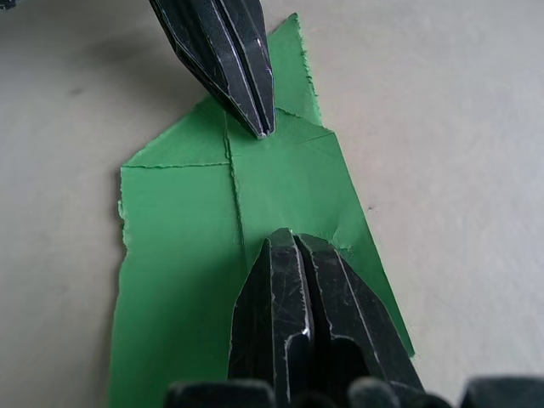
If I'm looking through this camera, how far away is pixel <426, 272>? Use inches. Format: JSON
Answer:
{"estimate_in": 4.1}
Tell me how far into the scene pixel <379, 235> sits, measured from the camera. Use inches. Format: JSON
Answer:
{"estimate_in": 4.3}
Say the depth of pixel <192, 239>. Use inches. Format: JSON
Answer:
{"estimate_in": 4.2}
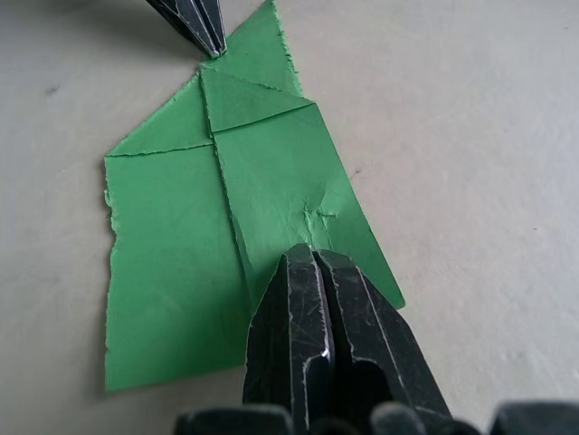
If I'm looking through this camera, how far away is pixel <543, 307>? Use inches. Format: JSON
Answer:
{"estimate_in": 4.0}
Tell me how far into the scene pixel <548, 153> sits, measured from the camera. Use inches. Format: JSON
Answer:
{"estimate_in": 4.9}
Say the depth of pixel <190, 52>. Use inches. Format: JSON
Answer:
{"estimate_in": 5.8}
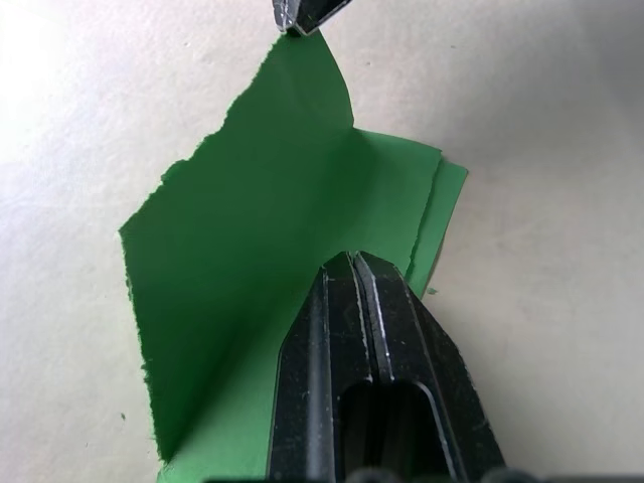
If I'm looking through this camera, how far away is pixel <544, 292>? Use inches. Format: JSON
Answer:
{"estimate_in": 4.1}
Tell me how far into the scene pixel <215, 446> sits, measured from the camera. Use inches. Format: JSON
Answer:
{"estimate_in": 3.3}
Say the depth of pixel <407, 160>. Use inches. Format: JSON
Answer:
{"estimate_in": 4.9}
